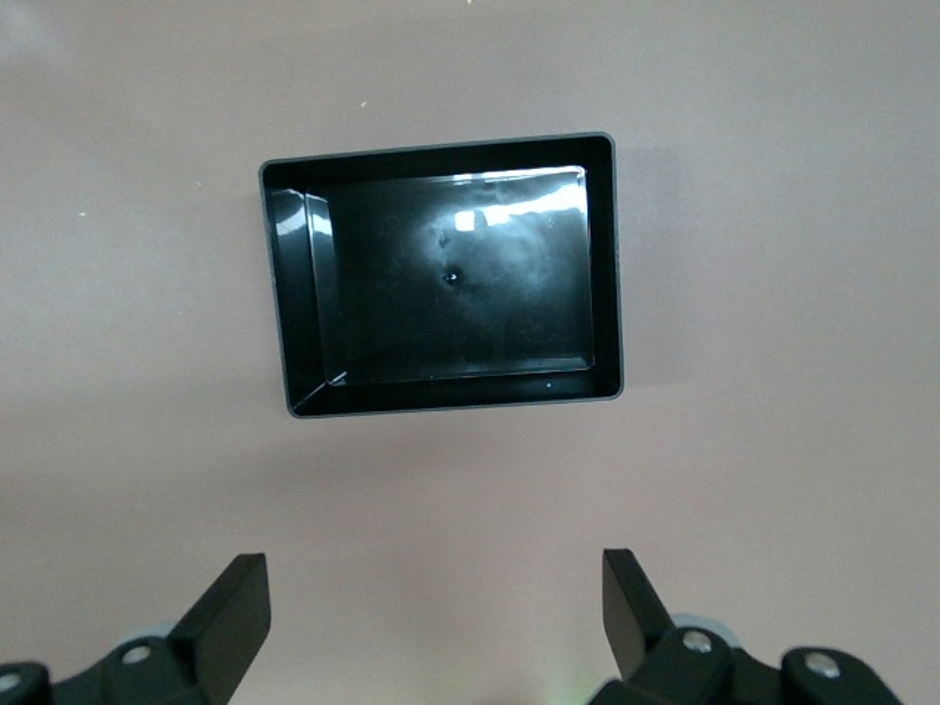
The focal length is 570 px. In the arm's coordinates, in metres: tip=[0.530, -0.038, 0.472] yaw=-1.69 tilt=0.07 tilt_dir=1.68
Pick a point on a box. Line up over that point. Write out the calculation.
Box: at (608, 265)
Going straight down, the gripper lands at: (490, 351)
Gap right in the picture ≈ 0.118 m
Gap up in the picture ≈ 0.094 m
Picture right, in the arm's axes = (cos(yaw), sin(yaw)) = (cos(-1.69), sin(-1.69)) = (-0.119, -0.993)
Picture up, in the arm's axes = (-sin(yaw), cos(yaw)) = (0.993, -0.119)
Move = gap right · picture right + gap up · picture up = 0.118 · (-0.119, -0.993) + 0.094 · (0.993, -0.119) = (0.079, -0.128) m
Goal = tip + move = (0.530, -0.038) + (0.079, -0.128) = (0.609, -0.166) m
Length of the move = √(0.079² + (-0.128)²) = 0.150 m
Lined up to begin with (within 0.02 m)? 0.150 ≥ 0.02, so no
